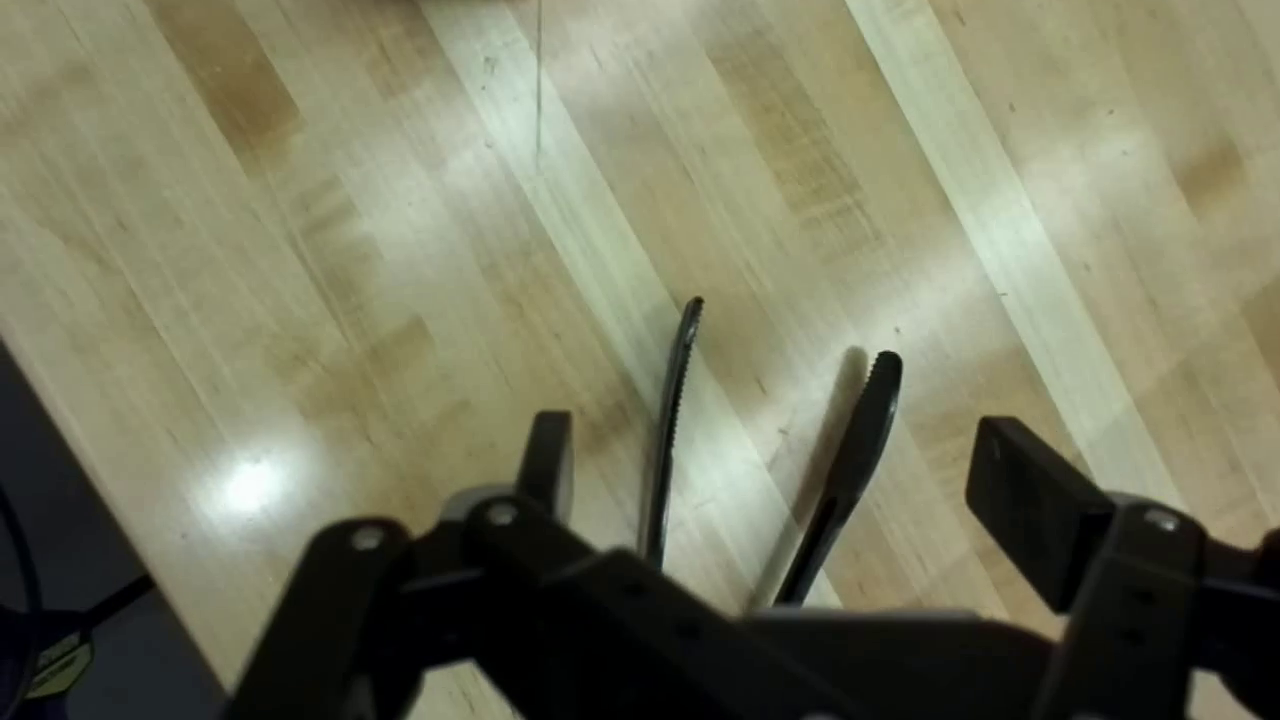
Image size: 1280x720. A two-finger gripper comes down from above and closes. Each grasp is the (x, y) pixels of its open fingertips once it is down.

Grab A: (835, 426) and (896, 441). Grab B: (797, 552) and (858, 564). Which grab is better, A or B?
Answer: A

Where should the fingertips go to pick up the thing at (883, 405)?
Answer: [[809, 454], [901, 487]]

